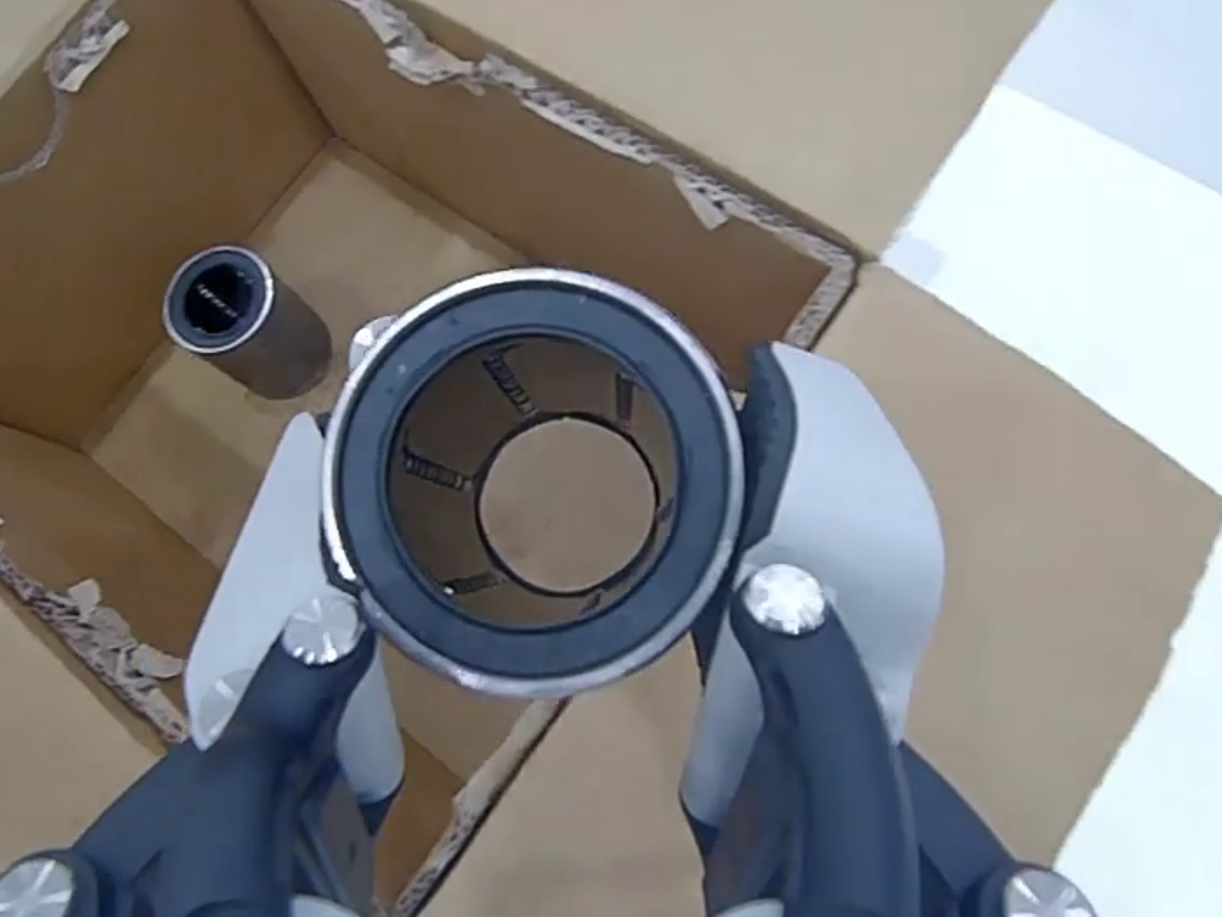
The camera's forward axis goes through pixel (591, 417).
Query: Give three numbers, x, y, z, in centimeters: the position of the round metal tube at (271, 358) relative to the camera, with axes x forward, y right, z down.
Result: (37.7, -13.5, -2.6)
